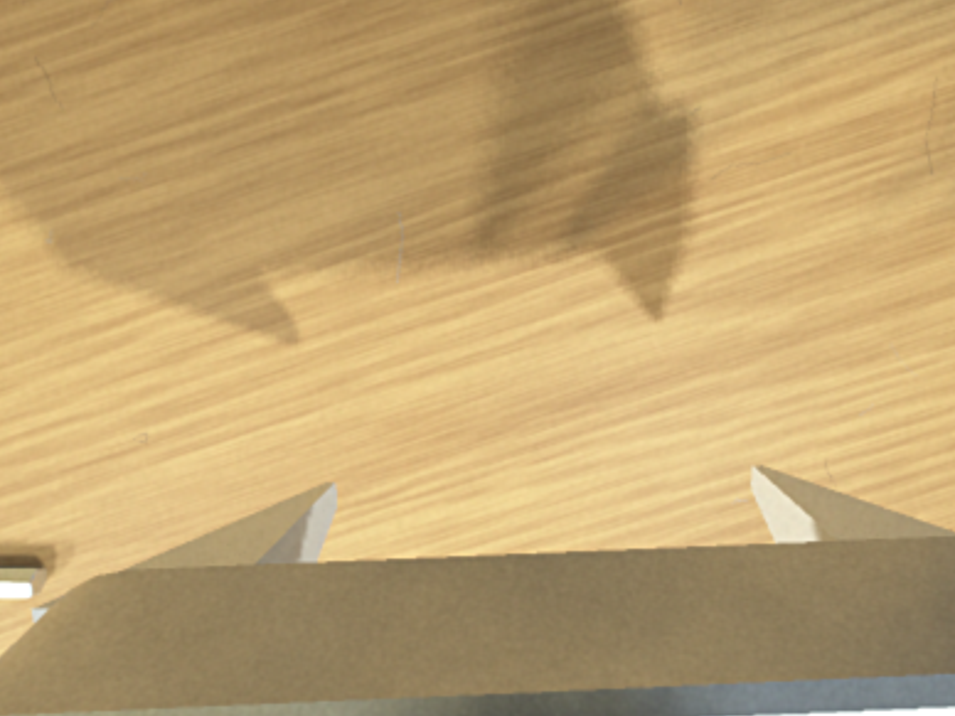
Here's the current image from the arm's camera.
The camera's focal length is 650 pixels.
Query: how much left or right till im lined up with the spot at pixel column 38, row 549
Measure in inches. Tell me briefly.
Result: That's 6.3 inches to the left.
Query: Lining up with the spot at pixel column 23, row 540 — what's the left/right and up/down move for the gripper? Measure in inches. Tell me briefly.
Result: Roughly 6.5 inches to the left and 1.6 inches down.
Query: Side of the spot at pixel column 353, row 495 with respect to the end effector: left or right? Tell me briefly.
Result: Left, I think.
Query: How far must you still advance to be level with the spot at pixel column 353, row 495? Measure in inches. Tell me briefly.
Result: Around 1.8 inches to go.
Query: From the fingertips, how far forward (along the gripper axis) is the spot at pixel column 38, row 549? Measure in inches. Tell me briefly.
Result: Estimated 1.6 inches.
